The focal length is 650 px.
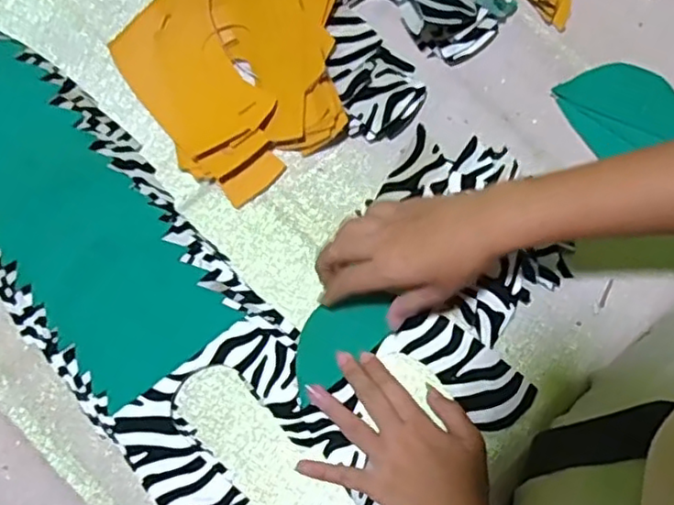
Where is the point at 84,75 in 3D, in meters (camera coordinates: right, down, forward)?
(-0.214, -0.149, 0.567)

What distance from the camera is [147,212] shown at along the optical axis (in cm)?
52.1

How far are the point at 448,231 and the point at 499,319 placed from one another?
0.118 m

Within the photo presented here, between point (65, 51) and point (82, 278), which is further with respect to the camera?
point (65, 51)

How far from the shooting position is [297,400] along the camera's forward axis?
480 mm

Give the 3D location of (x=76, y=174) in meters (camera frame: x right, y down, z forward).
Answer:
(-0.208, -0.061, 0.529)

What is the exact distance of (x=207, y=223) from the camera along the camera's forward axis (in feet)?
1.725

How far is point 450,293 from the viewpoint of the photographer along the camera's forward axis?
0.436m

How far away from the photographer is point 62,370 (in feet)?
1.627

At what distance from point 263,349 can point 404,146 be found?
0.202 meters

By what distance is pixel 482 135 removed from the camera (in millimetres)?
535

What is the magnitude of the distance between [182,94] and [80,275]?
0.162m

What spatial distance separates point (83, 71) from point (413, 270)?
0.347 metres

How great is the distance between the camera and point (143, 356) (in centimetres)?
49.2

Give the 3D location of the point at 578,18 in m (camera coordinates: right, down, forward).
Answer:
(0.206, -0.198, 0.556)

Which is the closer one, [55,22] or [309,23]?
[309,23]

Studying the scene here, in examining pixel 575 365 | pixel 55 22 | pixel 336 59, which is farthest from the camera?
pixel 55 22

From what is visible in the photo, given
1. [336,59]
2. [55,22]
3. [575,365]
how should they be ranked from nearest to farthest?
[575,365], [336,59], [55,22]

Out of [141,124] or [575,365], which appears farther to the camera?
[141,124]

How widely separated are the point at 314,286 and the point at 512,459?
196 millimetres

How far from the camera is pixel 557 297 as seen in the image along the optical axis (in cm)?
49.4

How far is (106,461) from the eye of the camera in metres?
0.478

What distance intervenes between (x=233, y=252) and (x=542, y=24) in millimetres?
324
